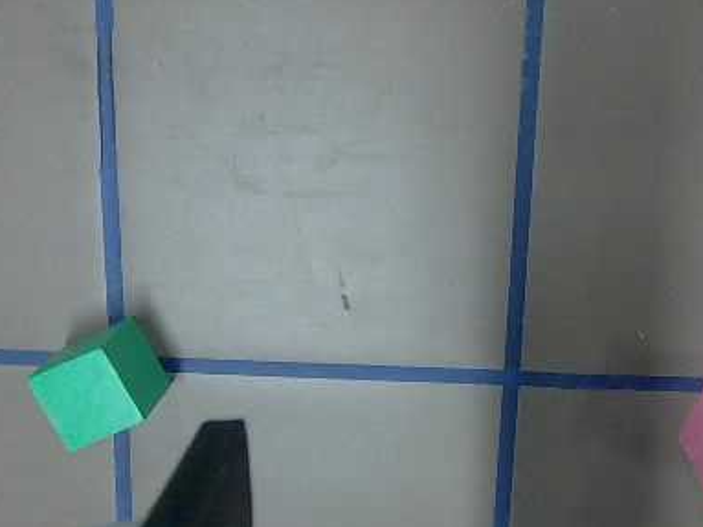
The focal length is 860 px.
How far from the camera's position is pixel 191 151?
50.3 centimetres

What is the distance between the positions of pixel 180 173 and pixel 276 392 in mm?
144

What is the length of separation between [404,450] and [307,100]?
0.223 meters

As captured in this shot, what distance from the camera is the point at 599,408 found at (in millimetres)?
518

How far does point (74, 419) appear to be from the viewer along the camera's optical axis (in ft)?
1.636

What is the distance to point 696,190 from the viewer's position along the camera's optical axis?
1.561 feet

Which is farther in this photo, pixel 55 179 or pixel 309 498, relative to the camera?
pixel 309 498

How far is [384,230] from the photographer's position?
1.651 ft

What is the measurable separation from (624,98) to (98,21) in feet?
0.975

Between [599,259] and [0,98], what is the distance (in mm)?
356

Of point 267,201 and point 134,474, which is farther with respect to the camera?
point 134,474

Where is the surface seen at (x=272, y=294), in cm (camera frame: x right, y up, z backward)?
(-4.6, -1.8, -52.1)

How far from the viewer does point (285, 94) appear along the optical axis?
48.8cm

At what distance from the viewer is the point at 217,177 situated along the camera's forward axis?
0.505 metres

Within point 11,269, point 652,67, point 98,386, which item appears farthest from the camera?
point 11,269

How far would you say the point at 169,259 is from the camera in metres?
0.522

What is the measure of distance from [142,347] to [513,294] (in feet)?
0.729

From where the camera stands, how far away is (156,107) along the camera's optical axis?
49.8 cm

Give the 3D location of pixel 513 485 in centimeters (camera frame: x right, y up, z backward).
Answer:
(10.1, -14.0, -53.8)

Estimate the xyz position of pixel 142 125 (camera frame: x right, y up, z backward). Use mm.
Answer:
(-118, 79, -502)

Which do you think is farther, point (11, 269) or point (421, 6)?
point (11, 269)

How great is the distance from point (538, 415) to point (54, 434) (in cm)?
30.1

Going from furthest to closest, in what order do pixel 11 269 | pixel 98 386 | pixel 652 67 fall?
pixel 11 269 → pixel 98 386 → pixel 652 67
